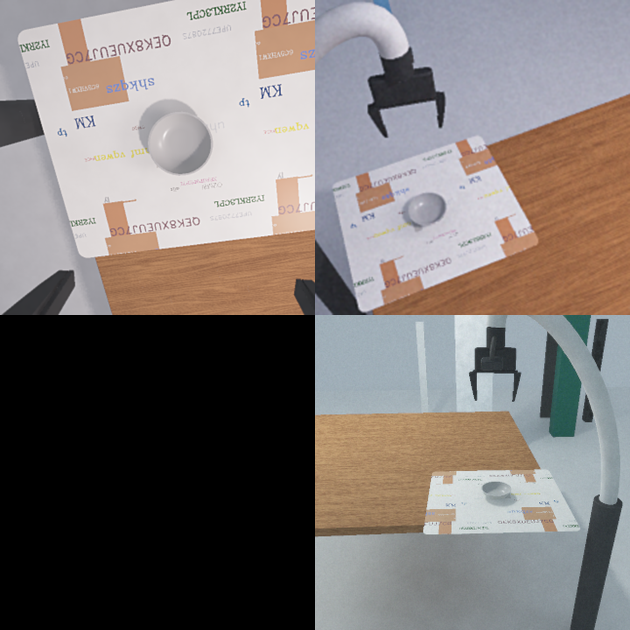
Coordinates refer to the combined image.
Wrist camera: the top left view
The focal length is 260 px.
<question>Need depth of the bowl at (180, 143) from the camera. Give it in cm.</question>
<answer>Depth: 44.1 centimeters.</answer>
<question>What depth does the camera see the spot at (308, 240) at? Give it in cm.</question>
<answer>45.8 centimeters or so.</answer>
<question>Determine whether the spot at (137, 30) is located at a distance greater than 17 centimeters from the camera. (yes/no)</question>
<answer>Yes.</answer>
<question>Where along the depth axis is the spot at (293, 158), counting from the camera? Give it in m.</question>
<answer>Around 0.426 meters.</answer>
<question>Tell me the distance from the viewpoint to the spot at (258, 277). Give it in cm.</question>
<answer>It's about 48.8 centimeters away.</answer>
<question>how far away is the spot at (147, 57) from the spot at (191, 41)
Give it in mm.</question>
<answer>roughly 73 millimeters</answer>
